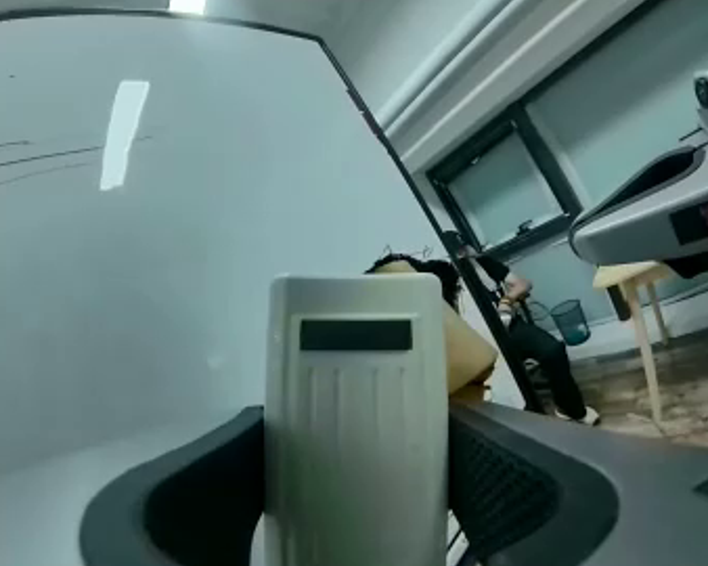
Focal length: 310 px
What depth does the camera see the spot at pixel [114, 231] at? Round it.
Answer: about 0.25 meters
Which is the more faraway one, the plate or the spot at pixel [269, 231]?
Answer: I can't see the plate here.
